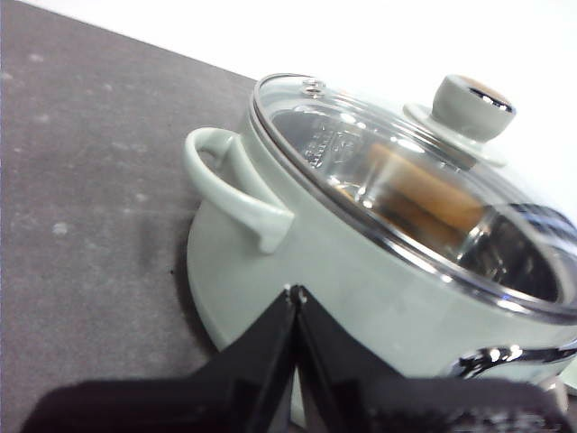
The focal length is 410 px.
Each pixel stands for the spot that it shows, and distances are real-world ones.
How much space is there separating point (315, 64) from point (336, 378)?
807mm

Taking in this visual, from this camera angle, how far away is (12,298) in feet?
0.74

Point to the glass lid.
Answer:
(398,180)

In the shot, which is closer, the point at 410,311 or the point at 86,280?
the point at 410,311

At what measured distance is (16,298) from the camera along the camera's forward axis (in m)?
0.23

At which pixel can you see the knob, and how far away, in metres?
(469,104), 0.228 metres

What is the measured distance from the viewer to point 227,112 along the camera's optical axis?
581 mm

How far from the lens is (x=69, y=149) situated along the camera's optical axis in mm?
356

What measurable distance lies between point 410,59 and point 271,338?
2.924 feet

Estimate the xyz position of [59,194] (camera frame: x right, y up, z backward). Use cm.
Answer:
(-17.6, 1.7, -30.6)

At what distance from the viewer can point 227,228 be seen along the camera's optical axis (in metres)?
0.22

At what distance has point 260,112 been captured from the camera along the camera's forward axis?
21.7 centimetres

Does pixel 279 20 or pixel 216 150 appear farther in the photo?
pixel 279 20

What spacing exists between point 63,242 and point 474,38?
2.681ft

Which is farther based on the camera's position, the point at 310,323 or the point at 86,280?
the point at 86,280

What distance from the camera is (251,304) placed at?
0.684 feet

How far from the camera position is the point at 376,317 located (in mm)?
174

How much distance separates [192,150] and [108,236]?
0.14 metres

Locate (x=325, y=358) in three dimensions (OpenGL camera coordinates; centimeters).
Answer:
(0.6, -2.9, -8.6)

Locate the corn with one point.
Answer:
[430, 194]
